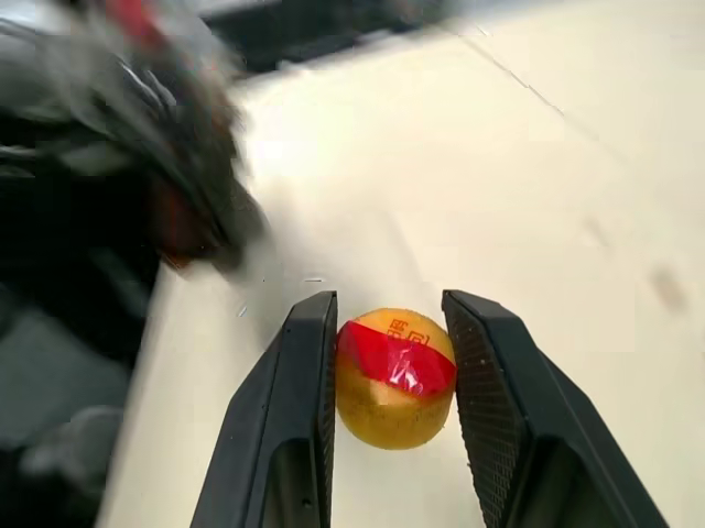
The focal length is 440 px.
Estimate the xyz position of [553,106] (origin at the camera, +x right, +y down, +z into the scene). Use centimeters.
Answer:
(21.6, -16.6, 45.2)

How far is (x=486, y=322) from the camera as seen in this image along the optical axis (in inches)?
3.07

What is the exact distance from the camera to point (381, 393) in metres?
0.080

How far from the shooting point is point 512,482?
0.209 feet

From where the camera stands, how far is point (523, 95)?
0.479 meters

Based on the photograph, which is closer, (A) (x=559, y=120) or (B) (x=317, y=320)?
(B) (x=317, y=320)

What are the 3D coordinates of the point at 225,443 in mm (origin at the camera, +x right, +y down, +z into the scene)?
(-18, 26, 62)

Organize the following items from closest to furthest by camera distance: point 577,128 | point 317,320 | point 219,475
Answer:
point 219,475
point 317,320
point 577,128

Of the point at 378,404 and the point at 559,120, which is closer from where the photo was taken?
the point at 378,404

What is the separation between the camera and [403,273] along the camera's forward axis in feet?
1.048

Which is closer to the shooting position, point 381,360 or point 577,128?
point 381,360

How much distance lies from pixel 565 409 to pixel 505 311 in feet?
0.079

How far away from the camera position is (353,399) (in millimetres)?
84

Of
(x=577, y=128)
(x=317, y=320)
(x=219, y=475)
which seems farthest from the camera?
(x=577, y=128)

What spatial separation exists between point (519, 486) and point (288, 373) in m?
0.038

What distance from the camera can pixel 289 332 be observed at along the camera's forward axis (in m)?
0.077

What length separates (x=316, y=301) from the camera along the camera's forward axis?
0.296ft

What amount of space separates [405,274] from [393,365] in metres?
0.241

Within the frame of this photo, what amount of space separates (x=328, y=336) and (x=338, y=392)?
0.016m

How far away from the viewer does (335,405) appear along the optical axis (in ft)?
0.270

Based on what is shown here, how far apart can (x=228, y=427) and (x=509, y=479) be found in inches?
1.67

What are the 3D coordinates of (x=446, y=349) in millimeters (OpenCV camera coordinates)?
(20, 17, 87)
